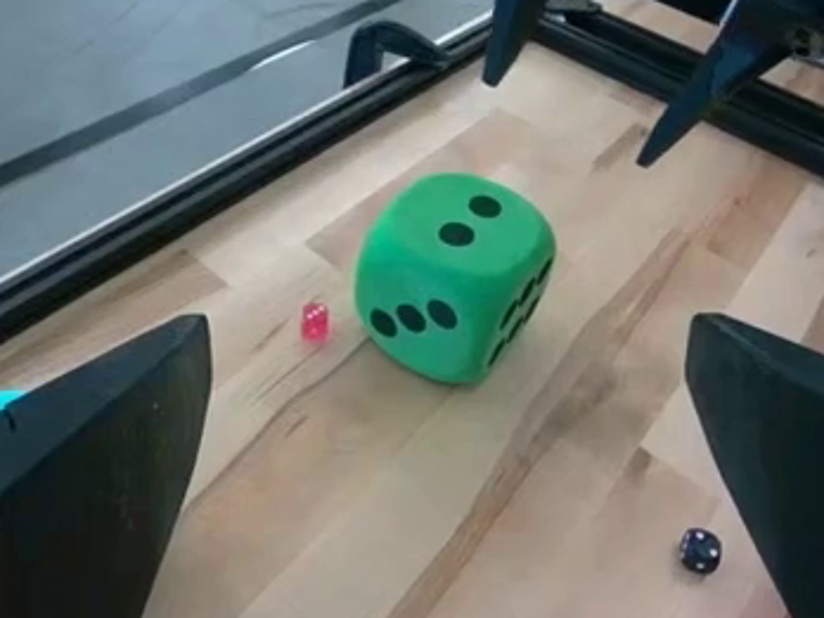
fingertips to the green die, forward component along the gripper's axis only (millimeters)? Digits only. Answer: 229
